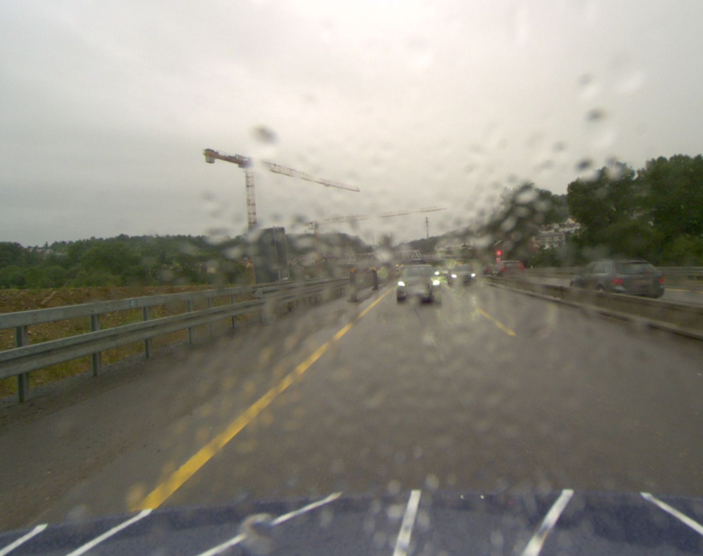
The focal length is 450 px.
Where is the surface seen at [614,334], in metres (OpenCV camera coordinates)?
(5.65, 1.20, 8.88)

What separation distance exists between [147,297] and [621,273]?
65.8 ft

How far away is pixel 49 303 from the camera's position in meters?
16.6

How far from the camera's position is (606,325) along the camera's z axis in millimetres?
10003

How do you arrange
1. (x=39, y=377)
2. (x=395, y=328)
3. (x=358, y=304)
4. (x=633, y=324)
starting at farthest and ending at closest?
(x=358, y=304), (x=395, y=328), (x=633, y=324), (x=39, y=377)

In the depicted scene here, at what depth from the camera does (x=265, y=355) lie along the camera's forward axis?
905 cm

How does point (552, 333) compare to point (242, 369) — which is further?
point (552, 333)

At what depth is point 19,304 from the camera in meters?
16.1

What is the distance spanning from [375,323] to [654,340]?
6.91 metres

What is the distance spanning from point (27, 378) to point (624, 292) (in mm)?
13083

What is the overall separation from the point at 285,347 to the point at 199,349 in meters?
2.07

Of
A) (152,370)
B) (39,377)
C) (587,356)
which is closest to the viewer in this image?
(39,377)

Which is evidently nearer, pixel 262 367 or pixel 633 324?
pixel 262 367

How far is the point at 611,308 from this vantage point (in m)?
10.6

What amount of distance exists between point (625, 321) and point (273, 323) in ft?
32.6

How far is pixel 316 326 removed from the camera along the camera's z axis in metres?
12.9

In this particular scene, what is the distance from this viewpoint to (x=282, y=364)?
8189mm

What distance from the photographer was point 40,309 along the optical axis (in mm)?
16533

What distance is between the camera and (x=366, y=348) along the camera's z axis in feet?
29.7

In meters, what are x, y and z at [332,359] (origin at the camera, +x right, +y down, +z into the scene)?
(-0.25, 1.45, 8.15)

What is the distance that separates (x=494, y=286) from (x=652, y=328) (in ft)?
62.7

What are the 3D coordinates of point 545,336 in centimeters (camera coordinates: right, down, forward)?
(420, 125, 910)

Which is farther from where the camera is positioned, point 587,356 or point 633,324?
point 633,324
